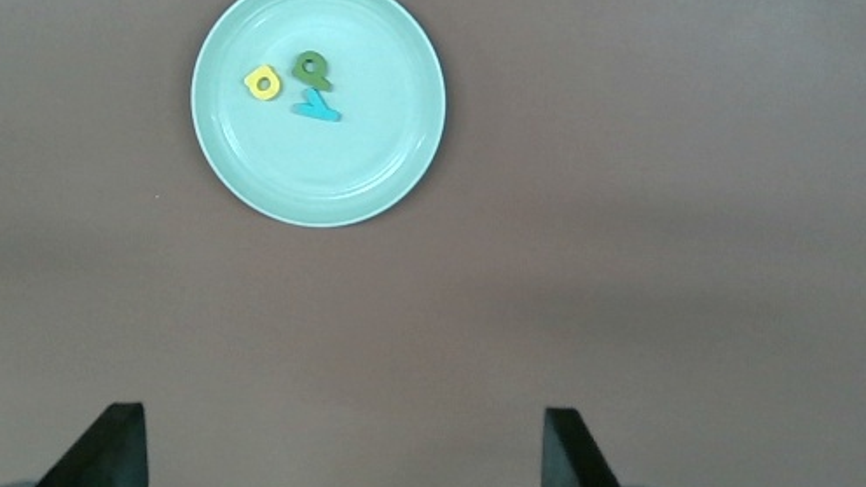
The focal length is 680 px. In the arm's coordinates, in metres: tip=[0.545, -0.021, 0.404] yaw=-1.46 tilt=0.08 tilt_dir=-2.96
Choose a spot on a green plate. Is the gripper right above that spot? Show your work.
Green plate: pixel (357, 178)
Where the gripper would land: (374, 152)
Gap right in the image ≈ -0.014 m
Gap up in the image ≈ -0.022 m
Image right, in the arm's axes = (cos(yaw), sin(yaw)) = (cos(-1.46), sin(-1.46)) = (0.111, -0.994)
Image up, in the arm's axes = (-sin(yaw), cos(yaw)) = (0.994, 0.111)
Move = gap right × image right + gap up × image up = -0.014 × (0.111, -0.994) + (-0.022) × (0.994, 0.111) = (-0.023, 0.011) m
New position = tip + move = (0.545, -0.021) + (-0.023, 0.011) = (0.522, -0.010) m
Length of the move = √((-0.023)² + 0.011²) = 0.025 m
Lined up (within 0.02 m)? 0.025 ≥ 0.02, so no
